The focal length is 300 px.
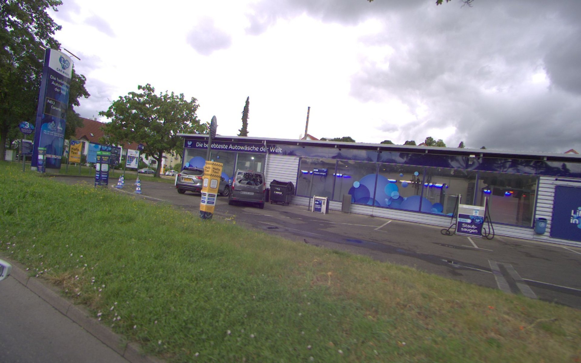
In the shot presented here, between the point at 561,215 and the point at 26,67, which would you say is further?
the point at 26,67

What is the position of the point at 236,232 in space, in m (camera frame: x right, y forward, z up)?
(-1.15, 6.18, -0.85)

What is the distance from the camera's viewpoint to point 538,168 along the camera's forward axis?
14.2m

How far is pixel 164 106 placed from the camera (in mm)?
30679

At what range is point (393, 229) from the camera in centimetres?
1340

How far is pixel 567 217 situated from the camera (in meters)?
13.7

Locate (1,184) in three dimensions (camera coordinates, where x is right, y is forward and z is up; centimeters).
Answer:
(-849, 874, 15)

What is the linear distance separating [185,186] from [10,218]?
1183 cm

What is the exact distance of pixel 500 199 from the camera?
60.5 ft

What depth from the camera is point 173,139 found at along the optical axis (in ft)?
123

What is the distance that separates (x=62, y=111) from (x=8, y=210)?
18310 millimetres

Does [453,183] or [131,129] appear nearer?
[453,183]

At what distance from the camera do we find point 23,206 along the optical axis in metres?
6.11

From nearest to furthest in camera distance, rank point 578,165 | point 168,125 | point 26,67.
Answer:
point 578,165 < point 26,67 < point 168,125

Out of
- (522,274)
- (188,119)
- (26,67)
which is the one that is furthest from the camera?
(188,119)

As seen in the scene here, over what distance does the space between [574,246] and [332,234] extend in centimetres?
1228

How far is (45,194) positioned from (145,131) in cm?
2534

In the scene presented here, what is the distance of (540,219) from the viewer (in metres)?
14.0

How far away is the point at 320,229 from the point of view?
1044 centimetres

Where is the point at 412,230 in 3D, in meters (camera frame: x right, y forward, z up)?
(5.53, 13.68, -1.80)

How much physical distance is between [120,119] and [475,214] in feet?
111

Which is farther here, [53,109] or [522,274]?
[53,109]

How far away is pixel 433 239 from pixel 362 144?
7139 mm
